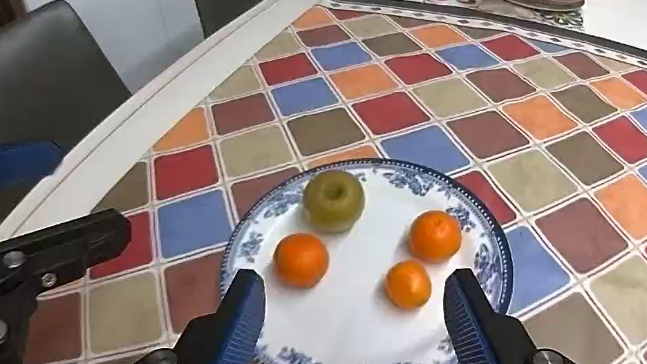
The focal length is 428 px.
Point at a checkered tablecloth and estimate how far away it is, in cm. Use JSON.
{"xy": [590, 172], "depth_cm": 37.5}
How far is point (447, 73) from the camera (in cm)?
51.9
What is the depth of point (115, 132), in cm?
47.0
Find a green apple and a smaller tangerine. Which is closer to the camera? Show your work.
Green apple: at (335, 200), depth ~ 31.6 cm
Smaller tangerine: at (408, 283), depth ~ 27.4 cm
Comparison: 27.4 < 31.6
Answer: smaller tangerine
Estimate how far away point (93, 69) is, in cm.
75.5
